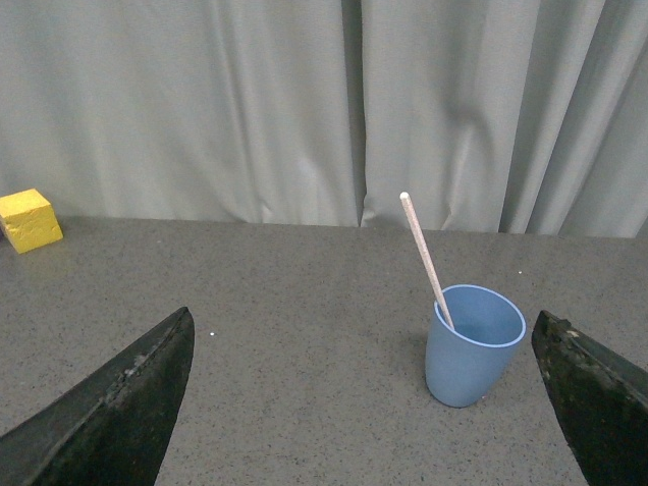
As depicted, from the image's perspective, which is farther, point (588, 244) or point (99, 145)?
point (588, 244)

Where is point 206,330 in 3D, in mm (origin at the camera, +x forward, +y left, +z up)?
(463, 135, -100)

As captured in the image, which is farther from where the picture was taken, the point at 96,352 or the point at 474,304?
the point at 96,352

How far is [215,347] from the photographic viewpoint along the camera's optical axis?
1.454 feet

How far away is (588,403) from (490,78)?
0.558 m

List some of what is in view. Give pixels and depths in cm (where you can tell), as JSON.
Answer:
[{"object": "yellow block", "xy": [29, 219], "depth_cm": 56.2}, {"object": "cup", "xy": [473, 343], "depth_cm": 32.3}, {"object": "chopstick", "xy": [424, 258]}]

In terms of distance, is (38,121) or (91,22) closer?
(91,22)

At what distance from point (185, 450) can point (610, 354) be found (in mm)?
356

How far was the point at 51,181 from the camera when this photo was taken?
2.055 ft

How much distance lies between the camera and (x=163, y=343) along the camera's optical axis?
0.267 ft

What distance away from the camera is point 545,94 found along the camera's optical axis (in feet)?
1.907

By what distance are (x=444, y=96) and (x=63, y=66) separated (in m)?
0.515

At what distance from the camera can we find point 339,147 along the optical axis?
23.60 inches

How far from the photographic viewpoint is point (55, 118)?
1.867ft

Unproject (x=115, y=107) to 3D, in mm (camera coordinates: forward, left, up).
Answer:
(565, 290, 189)

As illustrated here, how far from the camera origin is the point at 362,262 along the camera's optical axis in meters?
0.607

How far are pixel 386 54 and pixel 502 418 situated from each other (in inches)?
17.33

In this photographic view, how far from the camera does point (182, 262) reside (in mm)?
576
